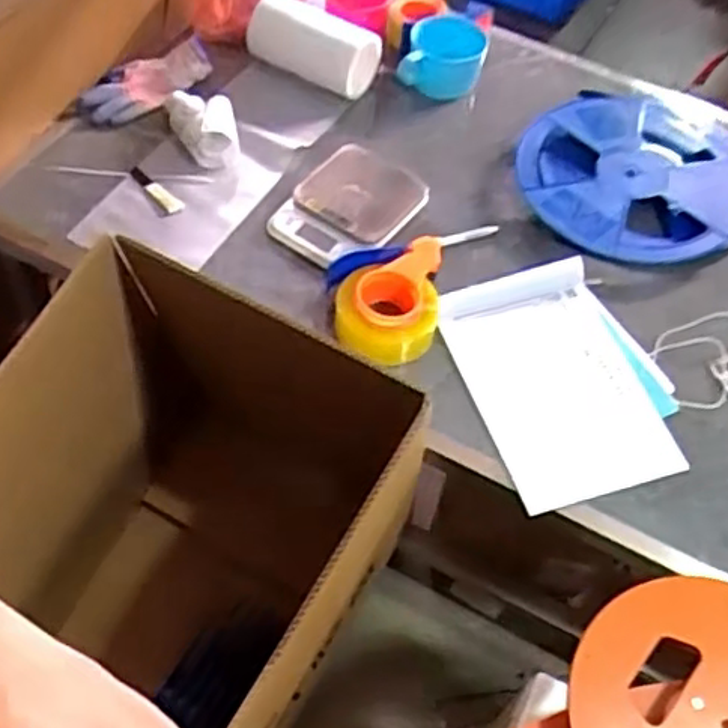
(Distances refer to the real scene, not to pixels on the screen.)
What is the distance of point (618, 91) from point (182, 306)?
2.575 feet

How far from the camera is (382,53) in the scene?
1318mm

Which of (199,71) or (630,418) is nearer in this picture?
(630,418)

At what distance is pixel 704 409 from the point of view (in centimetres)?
102.2

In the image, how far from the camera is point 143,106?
4.052 ft

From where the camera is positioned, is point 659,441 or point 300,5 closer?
point 659,441

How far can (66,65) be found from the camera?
1263 millimetres

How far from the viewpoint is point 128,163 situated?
3.949 ft

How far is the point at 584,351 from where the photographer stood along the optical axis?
41.32 inches

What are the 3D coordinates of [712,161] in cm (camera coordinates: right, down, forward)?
(48.5, -28.1, 123.1)

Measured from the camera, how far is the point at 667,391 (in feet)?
3.405

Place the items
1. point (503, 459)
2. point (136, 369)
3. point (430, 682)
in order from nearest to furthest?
1. point (503, 459)
2. point (136, 369)
3. point (430, 682)

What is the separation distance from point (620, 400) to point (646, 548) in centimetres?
17.2

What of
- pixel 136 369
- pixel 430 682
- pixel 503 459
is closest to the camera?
pixel 503 459

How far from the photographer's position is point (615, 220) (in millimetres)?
1139

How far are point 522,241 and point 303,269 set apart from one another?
288mm

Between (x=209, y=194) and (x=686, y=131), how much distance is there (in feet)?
2.237

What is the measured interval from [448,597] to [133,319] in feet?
2.131

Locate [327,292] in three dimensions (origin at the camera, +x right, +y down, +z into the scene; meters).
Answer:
(-0.046, -0.089, 1.083)

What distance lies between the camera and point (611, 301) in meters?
1.095

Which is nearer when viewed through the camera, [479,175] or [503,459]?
[503,459]

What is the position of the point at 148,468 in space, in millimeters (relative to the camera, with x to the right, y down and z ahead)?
(-306, 148, 1208)

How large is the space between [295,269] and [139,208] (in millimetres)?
235
